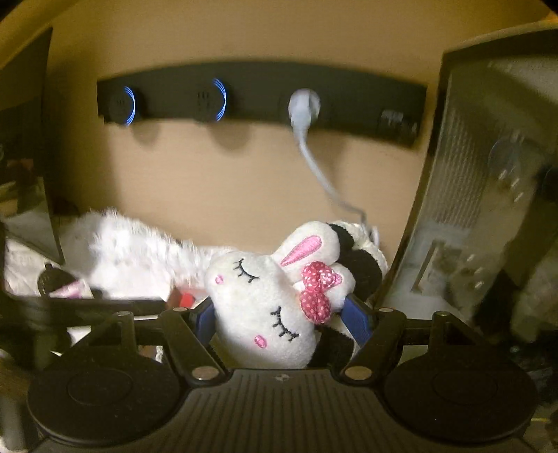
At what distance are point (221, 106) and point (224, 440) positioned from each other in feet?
1.108

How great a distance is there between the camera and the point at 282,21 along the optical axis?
240 mm

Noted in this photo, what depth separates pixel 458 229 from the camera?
10.15 inches

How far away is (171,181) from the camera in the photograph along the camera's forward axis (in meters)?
0.384

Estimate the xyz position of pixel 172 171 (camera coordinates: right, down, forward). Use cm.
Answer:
(-17.6, -10.6, 37.7)

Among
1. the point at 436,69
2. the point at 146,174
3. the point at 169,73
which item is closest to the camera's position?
the point at 436,69

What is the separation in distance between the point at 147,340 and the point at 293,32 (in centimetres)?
34.1

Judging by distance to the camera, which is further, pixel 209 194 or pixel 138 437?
pixel 209 194

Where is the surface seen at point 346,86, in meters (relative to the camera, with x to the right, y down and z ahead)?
(0.075, -0.182, 0.269)

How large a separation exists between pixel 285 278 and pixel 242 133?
0.275 m

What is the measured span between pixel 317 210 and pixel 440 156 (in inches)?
7.53

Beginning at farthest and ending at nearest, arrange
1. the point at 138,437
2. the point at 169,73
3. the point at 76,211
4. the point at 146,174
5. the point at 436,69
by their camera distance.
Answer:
the point at 76,211 > the point at 146,174 > the point at 169,73 > the point at 436,69 > the point at 138,437

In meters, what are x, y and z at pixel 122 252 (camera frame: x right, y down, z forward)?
(-0.277, 0.024, 0.385)

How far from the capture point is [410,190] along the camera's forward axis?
32.8 cm

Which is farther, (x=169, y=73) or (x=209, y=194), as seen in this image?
(x=209, y=194)

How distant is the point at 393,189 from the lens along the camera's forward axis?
33.3 cm

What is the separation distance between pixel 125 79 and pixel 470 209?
0.515m

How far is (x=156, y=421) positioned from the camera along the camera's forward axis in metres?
0.038

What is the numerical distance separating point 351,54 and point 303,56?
2.30 inches

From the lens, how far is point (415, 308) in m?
0.297

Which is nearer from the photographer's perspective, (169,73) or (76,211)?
(169,73)

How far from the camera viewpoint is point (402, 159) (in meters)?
0.311

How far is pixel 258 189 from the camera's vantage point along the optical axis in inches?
14.58
